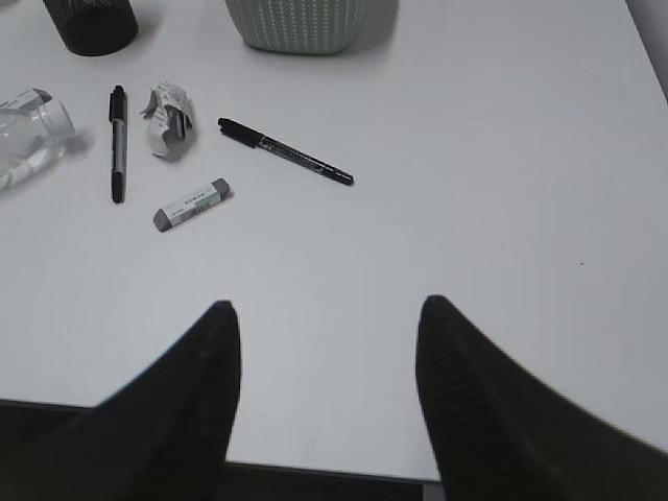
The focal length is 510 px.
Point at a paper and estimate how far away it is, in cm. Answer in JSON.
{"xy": [168, 99], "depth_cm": 42.6}
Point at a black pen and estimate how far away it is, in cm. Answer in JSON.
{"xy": [252, 138], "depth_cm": 45.3}
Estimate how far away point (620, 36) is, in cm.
53.6
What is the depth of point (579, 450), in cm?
6.4
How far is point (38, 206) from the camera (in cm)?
42.1
